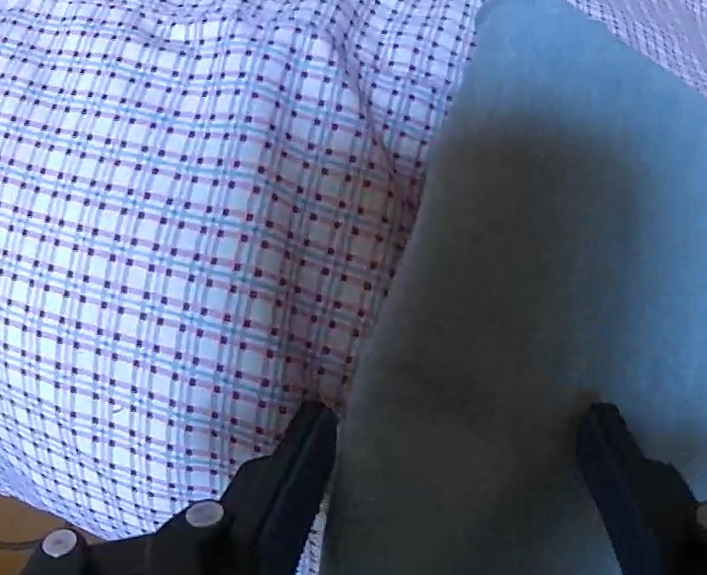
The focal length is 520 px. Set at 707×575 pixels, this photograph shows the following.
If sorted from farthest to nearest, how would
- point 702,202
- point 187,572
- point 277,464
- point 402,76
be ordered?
point 402,76, point 702,202, point 277,464, point 187,572

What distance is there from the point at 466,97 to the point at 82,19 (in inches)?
5.17

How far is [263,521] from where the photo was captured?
3.16 inches

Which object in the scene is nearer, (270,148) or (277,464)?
(277,464)

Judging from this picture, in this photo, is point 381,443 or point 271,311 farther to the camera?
point 271,311

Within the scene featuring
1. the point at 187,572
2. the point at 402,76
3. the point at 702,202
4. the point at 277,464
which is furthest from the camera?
the point at 402,76

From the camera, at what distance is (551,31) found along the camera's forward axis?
13.6 cm

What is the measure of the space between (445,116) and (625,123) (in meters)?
0.053

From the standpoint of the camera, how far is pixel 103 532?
152mm

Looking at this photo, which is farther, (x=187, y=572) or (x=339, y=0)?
(x=339, y=0)

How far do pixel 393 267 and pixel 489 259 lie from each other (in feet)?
0.099

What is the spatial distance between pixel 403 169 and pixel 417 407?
2.80 inches

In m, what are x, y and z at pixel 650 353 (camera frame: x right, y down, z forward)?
(0.073, 0.017, 0.113)

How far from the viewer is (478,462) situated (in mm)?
108

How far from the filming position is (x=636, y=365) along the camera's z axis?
11.3 centimetres

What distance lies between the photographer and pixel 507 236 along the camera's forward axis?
0.123 m

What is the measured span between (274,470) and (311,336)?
0.157 feet

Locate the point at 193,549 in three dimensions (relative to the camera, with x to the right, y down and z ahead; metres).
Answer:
(-0.027, 0.040, 0.072)

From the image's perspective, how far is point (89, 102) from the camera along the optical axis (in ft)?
0.452

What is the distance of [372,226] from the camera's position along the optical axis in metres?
0.143

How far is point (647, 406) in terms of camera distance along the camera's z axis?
0.110 meters

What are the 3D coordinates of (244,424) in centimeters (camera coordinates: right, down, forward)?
(-2.9, 3.5, 13.1)

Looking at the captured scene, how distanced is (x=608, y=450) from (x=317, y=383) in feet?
0.246
